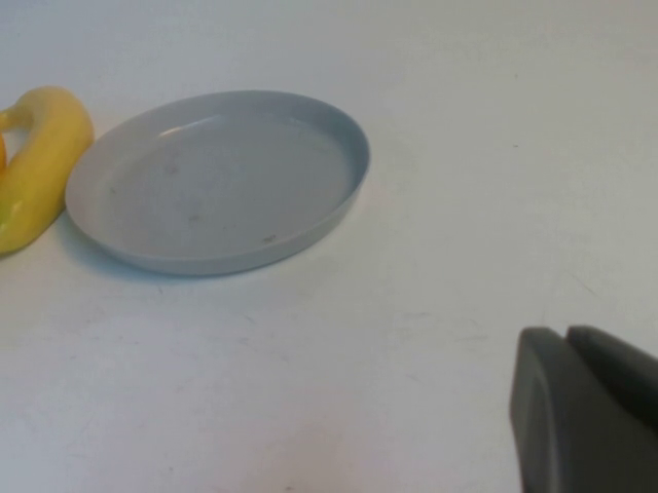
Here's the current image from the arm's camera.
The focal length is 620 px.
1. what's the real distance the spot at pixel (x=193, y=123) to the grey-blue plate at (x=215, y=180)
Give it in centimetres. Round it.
7
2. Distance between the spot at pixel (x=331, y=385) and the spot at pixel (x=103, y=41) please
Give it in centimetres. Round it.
50
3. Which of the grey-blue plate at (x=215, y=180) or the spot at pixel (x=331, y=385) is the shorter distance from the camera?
spot at pixel (x=331, y=385)
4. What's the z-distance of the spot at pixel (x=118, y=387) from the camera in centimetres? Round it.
30
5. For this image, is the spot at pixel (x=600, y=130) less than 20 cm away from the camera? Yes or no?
no
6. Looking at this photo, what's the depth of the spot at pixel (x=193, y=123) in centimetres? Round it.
47
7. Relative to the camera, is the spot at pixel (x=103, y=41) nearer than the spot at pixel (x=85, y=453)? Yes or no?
no
